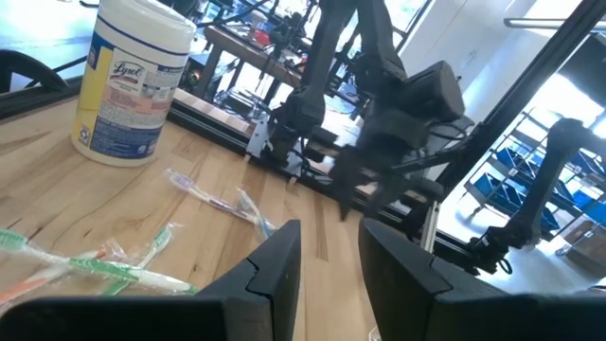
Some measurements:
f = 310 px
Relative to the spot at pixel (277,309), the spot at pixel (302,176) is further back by 0.604 m.
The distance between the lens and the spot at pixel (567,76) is 4.158 m.
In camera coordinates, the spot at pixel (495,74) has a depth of 4.017 m.
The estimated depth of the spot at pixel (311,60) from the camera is 0.597 m.
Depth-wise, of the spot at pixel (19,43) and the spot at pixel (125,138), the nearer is the spot at pixel (125,138).
